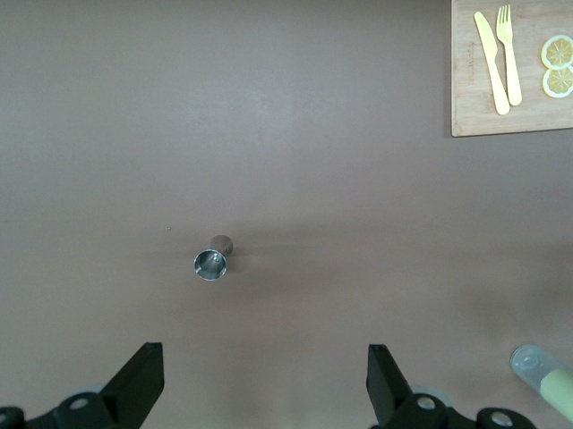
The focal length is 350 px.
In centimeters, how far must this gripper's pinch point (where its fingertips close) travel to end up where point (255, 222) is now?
46.5

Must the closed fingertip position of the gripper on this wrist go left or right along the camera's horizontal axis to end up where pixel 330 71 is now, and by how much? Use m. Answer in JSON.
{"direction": "right", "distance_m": 0.080}

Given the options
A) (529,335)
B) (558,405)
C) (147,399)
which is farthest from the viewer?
(529,335)

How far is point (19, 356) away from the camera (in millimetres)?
646

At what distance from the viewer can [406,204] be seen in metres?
0.63

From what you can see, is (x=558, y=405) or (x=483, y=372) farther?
(x=483, y=372)

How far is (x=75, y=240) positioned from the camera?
61.2 centimetres

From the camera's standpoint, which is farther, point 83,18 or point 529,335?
point 529,335

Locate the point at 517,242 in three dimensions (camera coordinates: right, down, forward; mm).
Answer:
(435, 47, 658)

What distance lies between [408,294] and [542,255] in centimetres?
27.0

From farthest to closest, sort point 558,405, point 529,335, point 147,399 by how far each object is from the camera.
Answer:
1. point 529,335
2. point 558,405
3. point 147,399

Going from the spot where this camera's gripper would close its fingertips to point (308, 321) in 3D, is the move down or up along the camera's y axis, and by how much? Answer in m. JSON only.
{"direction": "down", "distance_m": 0.136}

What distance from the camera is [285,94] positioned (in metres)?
0.59

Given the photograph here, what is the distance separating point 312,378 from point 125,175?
52.0cm

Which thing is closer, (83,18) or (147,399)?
(147,399)

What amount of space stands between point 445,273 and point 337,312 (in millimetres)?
220

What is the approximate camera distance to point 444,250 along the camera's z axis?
25.70 inches

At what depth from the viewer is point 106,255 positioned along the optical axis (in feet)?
2.03

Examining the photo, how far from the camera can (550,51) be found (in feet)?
1.88

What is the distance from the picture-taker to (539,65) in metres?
0.58

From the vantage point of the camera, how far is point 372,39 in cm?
57.7

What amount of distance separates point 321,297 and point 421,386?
0.29 metres

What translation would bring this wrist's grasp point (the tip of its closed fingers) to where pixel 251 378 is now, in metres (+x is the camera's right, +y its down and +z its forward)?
(-0.065, 0.254, 0.516)

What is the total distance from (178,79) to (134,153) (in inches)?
5.69

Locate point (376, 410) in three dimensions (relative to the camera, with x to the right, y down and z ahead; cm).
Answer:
(4.4, 9.6, 17.2)

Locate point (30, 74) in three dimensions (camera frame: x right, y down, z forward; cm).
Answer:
(-42.0, -23.4, 55.8)

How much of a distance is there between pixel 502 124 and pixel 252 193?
451 millimetres
